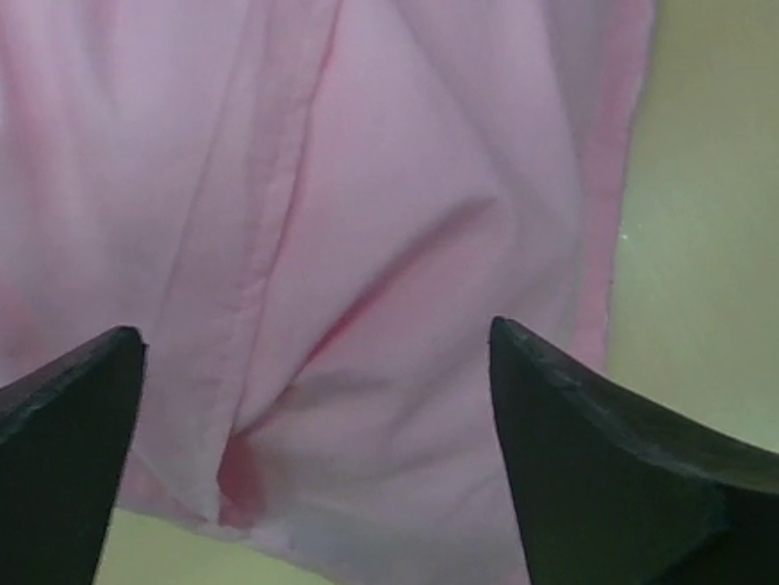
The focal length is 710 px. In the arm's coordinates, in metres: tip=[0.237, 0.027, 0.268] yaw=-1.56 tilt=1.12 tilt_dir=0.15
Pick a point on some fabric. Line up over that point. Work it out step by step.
Fabric: pixel (266, 91)
Going straight down, the gripper lands at: (404, 366)
Error right in the picture ≈ -0.033 m
Error up in the picture ≈ 0.085 m
Picture right, in the arm's axes = (cos(yaw), sin(yaw)) = (cos(-1.56), sin(-1.56)) = (0.011, -1.000)
Picture up, in the arm's axes = (-sin(yaw), cos(yaw)) = (1.000, 0.011)
Move = error right × picture right + error up × picture up = -0.033 × (0.011, -1.000) + 0.085 × (1.000, 0.011) = (0.085, 0.034) m
Target = tip + move = (0.237, 0.027) + (0.085, 0.034) = (0.322, 0.061) m
Distance to move = √(0.085² + 0.034²) = 0.092 m
Lined up already (within 0.02 m)? 0.092 ≥ 0.02, so no
